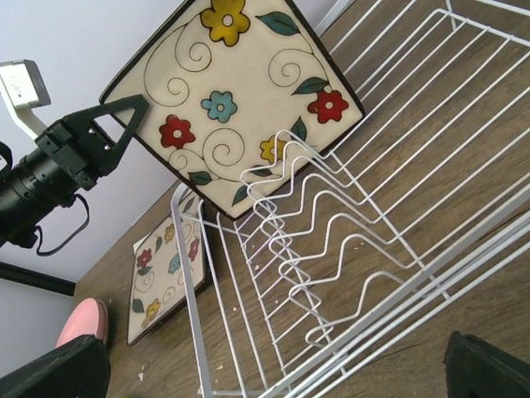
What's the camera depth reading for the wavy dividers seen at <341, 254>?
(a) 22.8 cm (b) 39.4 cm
b

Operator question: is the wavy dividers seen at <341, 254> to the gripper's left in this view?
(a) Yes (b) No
b

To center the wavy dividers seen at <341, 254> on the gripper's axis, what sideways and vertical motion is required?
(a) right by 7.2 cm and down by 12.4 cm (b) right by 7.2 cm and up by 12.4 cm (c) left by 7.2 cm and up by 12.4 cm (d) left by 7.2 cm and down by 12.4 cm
a

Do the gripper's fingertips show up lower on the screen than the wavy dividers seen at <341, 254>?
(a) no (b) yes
b

